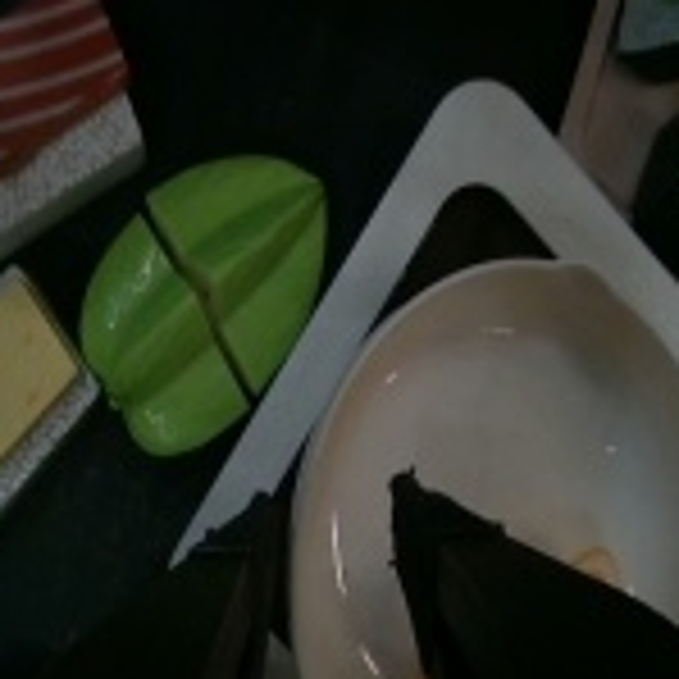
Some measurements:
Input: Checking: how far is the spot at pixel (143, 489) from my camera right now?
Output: About 24 centimeters
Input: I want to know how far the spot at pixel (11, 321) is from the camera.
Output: About 21 centimeters
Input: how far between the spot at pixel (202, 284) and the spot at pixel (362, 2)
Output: About 11 centimeters
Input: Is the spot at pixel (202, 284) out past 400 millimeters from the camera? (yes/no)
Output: No
